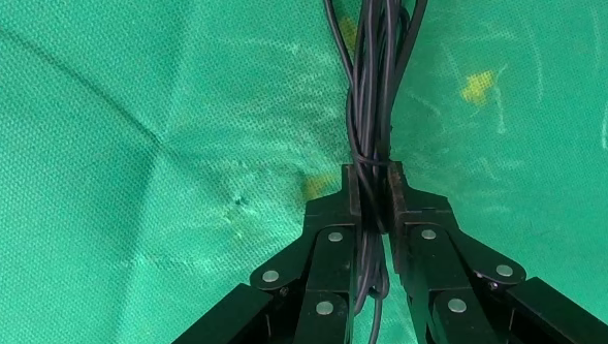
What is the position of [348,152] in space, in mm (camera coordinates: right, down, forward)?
(17, -7, 169)

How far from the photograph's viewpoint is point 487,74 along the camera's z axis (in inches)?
6.80

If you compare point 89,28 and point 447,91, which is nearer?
point 89,28

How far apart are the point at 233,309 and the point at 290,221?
82mm

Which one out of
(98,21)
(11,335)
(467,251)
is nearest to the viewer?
(467,251)

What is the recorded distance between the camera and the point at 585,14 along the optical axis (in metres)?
0.174

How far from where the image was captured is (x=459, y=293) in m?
0.089

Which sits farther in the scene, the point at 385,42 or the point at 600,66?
the point at 600,66

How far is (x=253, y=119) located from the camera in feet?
0.522

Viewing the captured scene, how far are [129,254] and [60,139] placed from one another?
45mm

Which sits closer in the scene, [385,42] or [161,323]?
[385,42]

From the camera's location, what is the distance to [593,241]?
207 millimetres

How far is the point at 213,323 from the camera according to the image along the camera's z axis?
0.088 meters

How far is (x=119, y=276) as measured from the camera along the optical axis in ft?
0.540

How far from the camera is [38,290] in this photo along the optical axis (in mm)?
161

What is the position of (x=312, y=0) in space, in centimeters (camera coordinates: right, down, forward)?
(0.3, -5.8, 15.2)

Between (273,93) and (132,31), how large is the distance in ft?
0.155

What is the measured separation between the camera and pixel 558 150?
18.9cm

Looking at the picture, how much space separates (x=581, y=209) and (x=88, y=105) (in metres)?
0.209

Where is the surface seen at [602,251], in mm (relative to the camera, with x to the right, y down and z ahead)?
(148, 40, 210)

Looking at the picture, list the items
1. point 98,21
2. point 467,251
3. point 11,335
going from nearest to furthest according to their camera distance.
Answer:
point 467,251 < point 98,21 < point 11,335

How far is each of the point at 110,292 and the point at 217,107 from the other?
0.076 meters

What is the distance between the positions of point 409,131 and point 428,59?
2.8 centimetres
